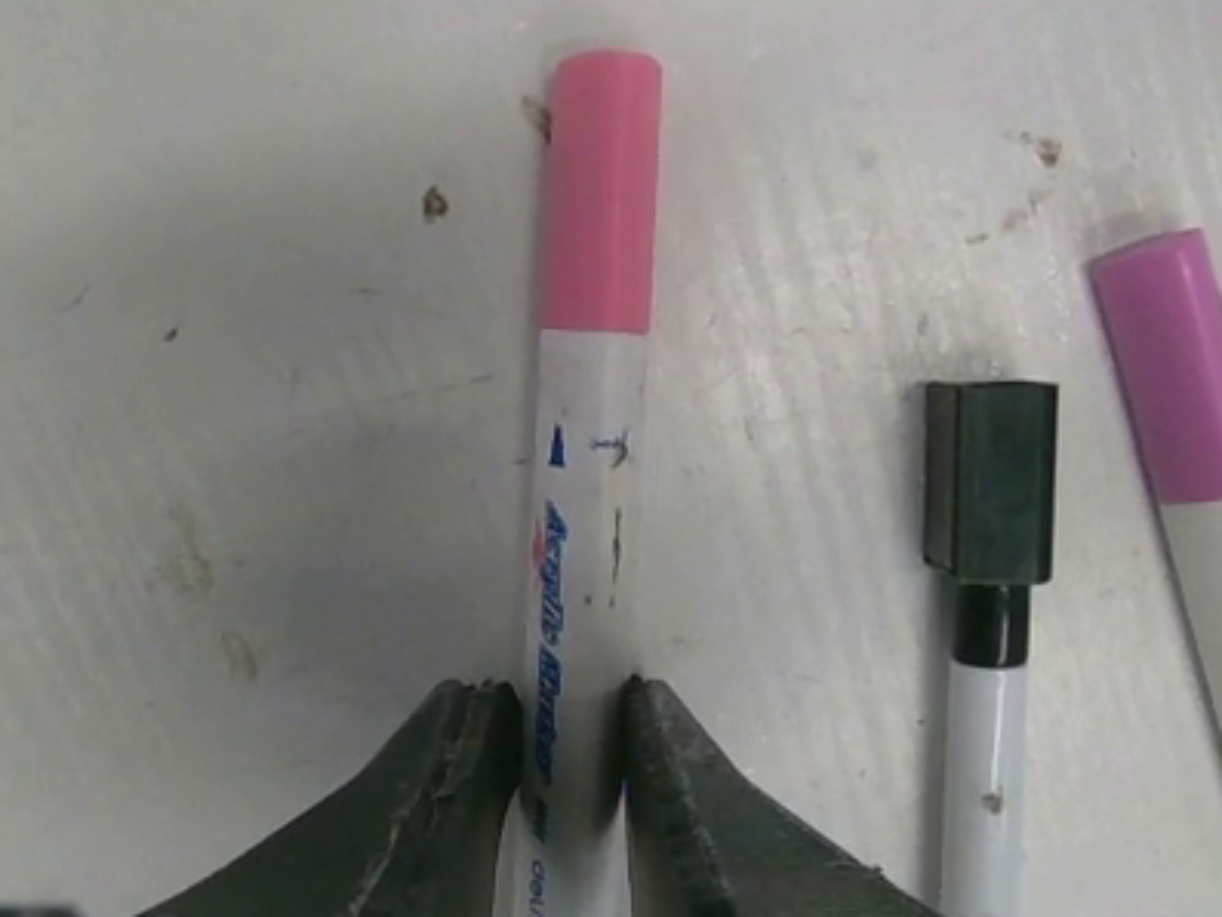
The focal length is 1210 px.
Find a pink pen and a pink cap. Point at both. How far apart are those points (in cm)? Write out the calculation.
Pink pen: at (601, 167), depth ≈ 13.5 cm
Pink cap: at (1155, 287), depth ≈ 13.7 cm
Difference across the image ≈ 6.5 cm
Depth difference = 13.7 − 13.5 = 0.2 cm
Distance = √(difference across the image² + depth difference²) = √(6.5² + 0.2²) = 6.5 cm
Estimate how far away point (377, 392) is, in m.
0.146
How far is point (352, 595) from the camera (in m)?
0.150
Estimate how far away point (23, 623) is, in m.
0.150
